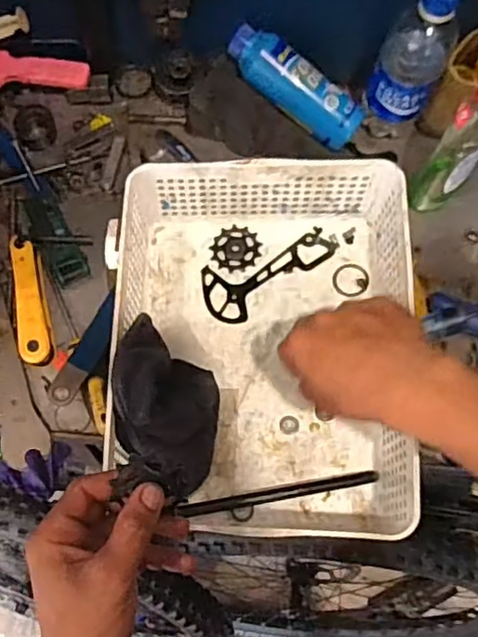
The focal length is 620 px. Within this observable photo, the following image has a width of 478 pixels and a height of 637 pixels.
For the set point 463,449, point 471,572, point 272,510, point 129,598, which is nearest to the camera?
point 129,598

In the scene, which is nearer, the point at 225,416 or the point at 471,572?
the point at 225,416

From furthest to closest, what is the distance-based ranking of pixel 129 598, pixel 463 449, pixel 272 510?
pixel 272 510
pixel 463 449
pixel 129 598

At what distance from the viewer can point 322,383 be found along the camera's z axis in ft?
1.463

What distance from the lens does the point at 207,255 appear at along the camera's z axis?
0.644m

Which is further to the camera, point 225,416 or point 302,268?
point 302,268

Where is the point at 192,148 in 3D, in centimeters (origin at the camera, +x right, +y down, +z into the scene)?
(-5.3, -17.9, 70.8)

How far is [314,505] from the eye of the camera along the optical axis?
54.9 cm

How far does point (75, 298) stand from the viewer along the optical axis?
63.7 centimetres

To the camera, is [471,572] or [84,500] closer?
[84,500]

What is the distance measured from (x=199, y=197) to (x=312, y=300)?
0.148m

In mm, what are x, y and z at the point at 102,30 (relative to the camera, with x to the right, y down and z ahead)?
(-142, -287, 672)

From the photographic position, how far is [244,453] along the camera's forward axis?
0.565 m

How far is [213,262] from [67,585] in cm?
37.7

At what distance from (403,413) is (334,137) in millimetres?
373

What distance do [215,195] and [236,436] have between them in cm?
23.3

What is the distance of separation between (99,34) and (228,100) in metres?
0.147

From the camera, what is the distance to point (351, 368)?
1.433 ft

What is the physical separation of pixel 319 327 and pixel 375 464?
0.560 feet

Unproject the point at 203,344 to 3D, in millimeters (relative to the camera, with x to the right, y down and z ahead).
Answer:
(-36, 27, 606)

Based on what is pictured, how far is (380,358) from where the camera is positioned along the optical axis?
1.427 ft

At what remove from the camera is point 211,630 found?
817 millimetres

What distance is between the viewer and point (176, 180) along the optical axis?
0.607 m
